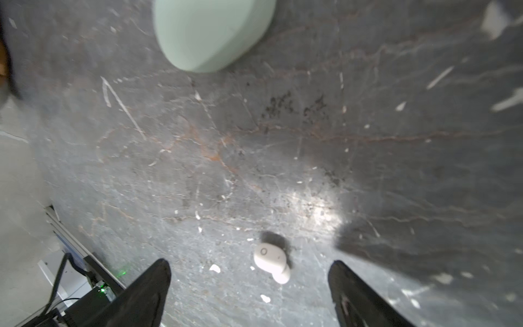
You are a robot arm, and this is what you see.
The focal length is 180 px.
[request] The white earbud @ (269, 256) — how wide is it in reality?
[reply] around 0.017 m
